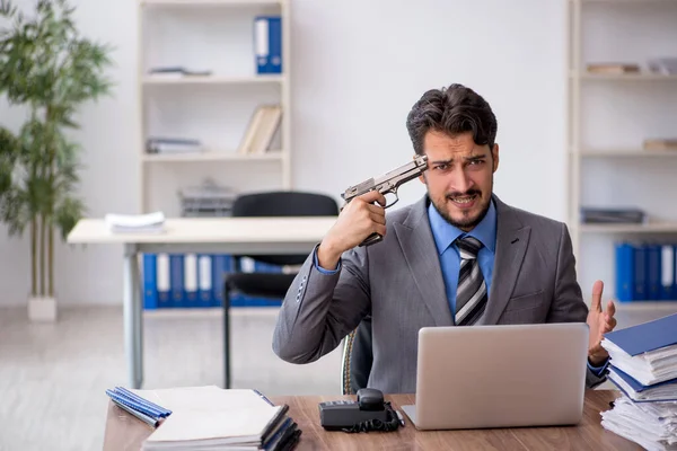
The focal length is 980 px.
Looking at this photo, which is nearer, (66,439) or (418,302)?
(418,302)

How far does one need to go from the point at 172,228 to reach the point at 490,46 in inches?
106

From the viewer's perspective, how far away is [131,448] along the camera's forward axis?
5.28ft

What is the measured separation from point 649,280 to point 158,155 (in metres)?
2.99

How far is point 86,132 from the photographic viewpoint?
582cm

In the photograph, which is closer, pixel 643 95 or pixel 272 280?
pixel 272 280

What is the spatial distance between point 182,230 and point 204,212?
167 centimetres

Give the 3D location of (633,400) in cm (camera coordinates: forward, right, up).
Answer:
(167, 50, -30)

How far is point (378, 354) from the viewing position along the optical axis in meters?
2.17

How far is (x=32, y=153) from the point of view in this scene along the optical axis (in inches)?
207

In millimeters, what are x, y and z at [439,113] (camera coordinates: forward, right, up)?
(2111, 219, 243)

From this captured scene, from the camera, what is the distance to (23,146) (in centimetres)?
530

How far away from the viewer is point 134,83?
5828mm

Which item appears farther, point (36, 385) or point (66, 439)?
point (36, 385)

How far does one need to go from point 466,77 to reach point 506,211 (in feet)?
12.6

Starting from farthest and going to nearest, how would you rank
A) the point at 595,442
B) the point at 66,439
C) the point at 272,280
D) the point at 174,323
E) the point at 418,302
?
the point at 174,323
the point at 272,280
the point at 66,439
the point at 418,302
the point at 595,442

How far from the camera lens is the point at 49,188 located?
5.35 meters

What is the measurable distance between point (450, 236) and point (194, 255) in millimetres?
3555

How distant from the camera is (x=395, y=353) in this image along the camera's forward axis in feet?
7.02

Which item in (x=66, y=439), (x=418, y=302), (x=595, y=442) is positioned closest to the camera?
(x=595, y=442)

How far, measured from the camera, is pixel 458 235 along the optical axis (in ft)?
7.15

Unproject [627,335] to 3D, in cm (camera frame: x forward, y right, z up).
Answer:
(172, 51, -19)

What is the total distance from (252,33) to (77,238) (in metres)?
2.48
